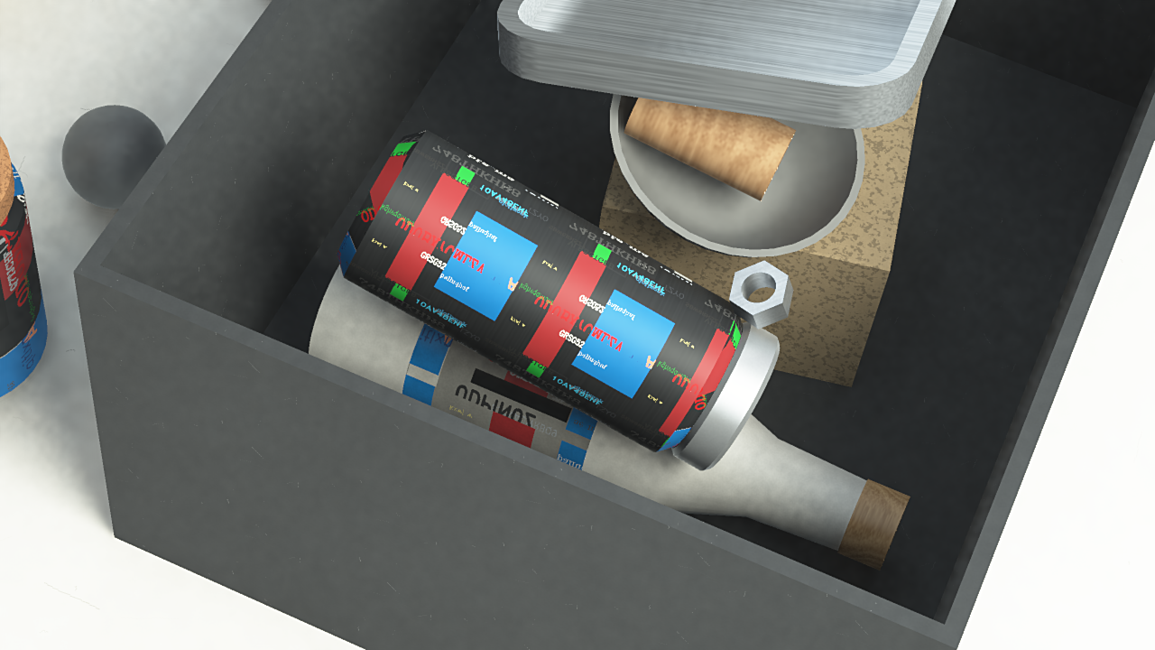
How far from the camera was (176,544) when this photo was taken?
0.86 metres

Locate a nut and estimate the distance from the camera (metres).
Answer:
(754, 282), 0.816 metres

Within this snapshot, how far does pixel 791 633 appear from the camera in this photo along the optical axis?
2.365ft

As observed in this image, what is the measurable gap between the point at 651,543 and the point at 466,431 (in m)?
0.07

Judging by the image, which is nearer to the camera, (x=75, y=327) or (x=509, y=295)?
(x=509, y=295)

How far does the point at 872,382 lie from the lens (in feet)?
3.10

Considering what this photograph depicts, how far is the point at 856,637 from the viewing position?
707 millimetres

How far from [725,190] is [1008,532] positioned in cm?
17.7

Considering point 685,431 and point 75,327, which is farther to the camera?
point 75,327

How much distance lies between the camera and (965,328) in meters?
0.96

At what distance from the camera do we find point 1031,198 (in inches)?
39.67

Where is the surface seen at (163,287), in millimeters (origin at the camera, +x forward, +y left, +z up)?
(804, 143, 13)

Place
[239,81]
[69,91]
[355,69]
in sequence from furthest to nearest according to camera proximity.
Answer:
[69,91]
[355,69]
[239,81]

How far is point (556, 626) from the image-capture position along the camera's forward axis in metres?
0.78

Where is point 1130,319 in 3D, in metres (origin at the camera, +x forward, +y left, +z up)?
(0.978, -0.233, 0.002)

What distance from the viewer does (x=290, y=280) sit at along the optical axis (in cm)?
93.9

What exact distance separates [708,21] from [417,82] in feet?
0.58

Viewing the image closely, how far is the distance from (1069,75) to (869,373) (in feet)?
0.64

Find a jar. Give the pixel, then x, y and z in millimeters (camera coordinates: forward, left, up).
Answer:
(558, 301), at (797, 7, 8)
